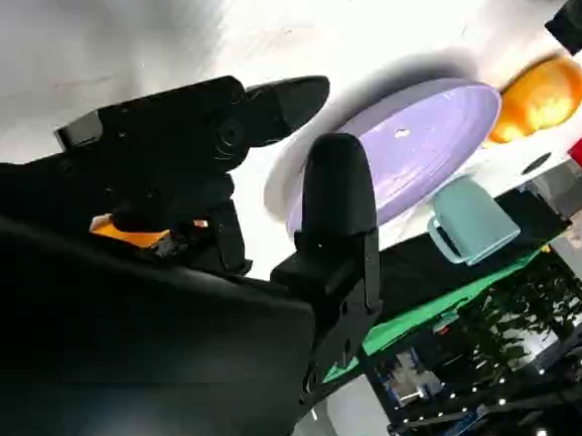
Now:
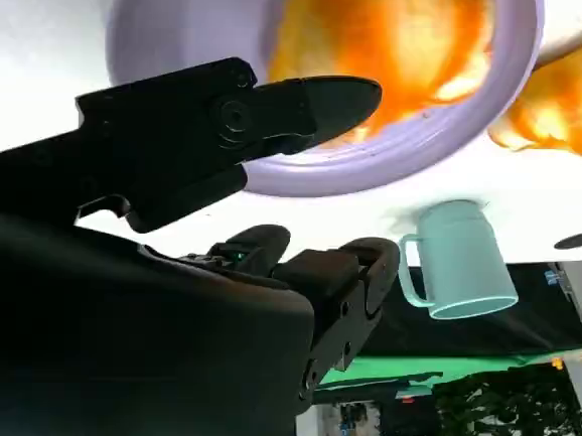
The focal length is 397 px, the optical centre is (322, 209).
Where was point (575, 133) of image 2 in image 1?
[526, 132]
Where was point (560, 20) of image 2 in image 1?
[500, 79]
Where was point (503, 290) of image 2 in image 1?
[510, 230]
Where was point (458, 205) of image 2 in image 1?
[456, 184]
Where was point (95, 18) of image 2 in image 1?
[261, 193]
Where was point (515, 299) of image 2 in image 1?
[517, 232]
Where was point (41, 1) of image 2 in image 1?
[236, 198]
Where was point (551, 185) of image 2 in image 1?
[511, 145]
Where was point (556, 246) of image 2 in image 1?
[523, 173]
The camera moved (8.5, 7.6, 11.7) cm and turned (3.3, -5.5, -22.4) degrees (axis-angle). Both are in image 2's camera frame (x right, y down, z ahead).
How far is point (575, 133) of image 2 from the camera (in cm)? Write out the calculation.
Match in image 1: (526, 132)
Lens distortion: small
Without the rotation = (526, 132) rotated by (-3.3, 5.5, 22.4) degrees = (586, 247)
Shift in y = 247 - 133 = 114 px
Pixels from centre = 247 - 209 = 38 px
Depth = (focal length · move down - pixels from centre · move ahead) / shift = (397 · 7.6 - 38 · 11.7) / 114 = (3017.2 - 444.6) / 114 = 2572.6 / 114 = 22.6 cm
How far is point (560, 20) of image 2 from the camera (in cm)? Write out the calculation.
Match in image 1: (500, 79)
Lens distortion: small
Without the rotation = (500, 79) rotated by (-3.3, 5.5, 22.4) degrees = (579, 185)
Shift in y = 185 - 20 = 165 px
Pixels from centre = 185 - 209 = -24 px
Depth = (focal length · move down - pixels from centre · move ahead) / shift = (397 · 7.6 - (-24) · 11.7) / 165 = (3017.2 - (-280.8)) / 165 = 3298 / 165 = 20.0 cm
